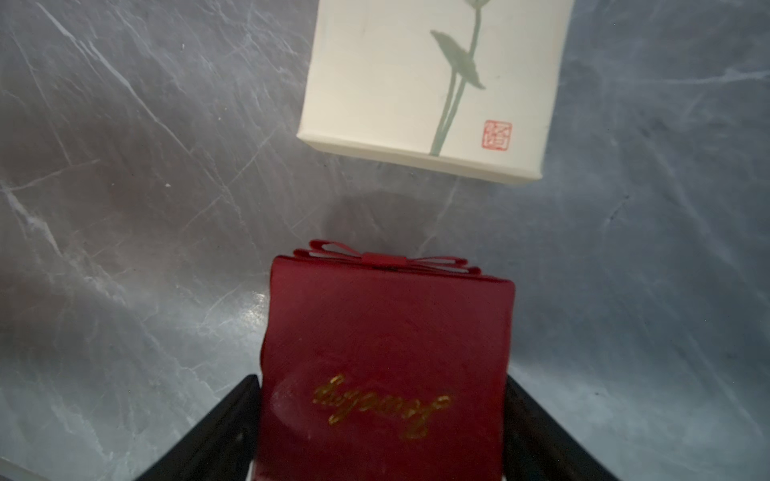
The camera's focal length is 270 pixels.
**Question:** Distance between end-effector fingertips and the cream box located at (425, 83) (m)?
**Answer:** ~0.101 meters

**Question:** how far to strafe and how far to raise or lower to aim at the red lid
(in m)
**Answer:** Right: 0.001 meters, up: 0.018 meters

